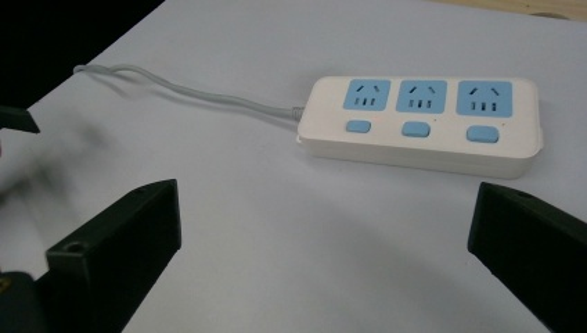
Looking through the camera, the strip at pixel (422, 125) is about 20.8 cm away.
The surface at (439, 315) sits 17.3 cm from the camera.
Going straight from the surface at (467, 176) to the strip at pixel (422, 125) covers 4.8 cm.
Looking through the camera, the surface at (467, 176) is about 21.0 cm away.
